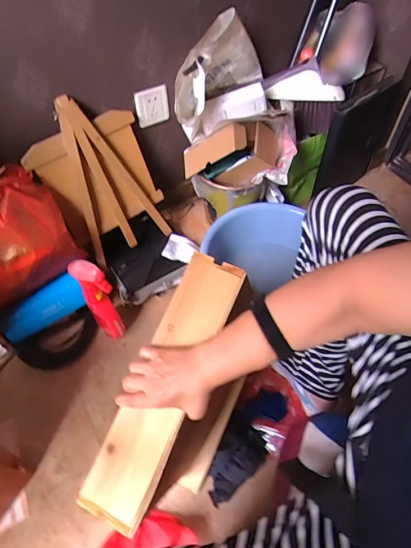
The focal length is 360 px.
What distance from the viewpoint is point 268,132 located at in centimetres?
90.6

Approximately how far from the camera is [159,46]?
0.795 meters

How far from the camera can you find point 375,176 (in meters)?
1.294

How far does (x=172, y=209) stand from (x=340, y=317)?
0.923 m

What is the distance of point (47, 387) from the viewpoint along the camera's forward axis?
0.845 metres

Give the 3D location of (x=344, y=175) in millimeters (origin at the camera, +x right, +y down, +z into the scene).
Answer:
(476, -339, 1230)

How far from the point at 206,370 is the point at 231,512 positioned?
0.435 m

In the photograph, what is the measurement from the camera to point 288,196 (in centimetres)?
120.8

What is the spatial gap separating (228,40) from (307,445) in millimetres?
877

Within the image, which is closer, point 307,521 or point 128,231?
point 307,521

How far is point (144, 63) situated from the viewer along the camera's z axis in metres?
0.825

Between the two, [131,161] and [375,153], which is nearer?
[131,161]

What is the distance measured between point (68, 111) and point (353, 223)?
65.0 centimetres

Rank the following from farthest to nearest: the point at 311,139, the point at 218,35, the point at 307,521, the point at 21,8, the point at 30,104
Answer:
the point at 311,139 → the point at 218,35 → the point at 30,104 → the point at 21,8 → the point at 307,521

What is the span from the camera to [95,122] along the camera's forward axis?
0.855 meters

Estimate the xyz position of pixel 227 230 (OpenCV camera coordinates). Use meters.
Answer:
(0.060, -0.120, 1.000)

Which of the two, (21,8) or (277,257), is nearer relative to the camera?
(21,8)

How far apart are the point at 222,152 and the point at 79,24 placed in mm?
379

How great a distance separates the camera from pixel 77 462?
76.7cm

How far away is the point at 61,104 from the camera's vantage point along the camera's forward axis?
2.563 feet

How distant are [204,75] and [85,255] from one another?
53.5 cm

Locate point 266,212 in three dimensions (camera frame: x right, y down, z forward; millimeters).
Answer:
(165, -167, 981)

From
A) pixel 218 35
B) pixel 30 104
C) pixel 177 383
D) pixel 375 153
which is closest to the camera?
pixel 177 383
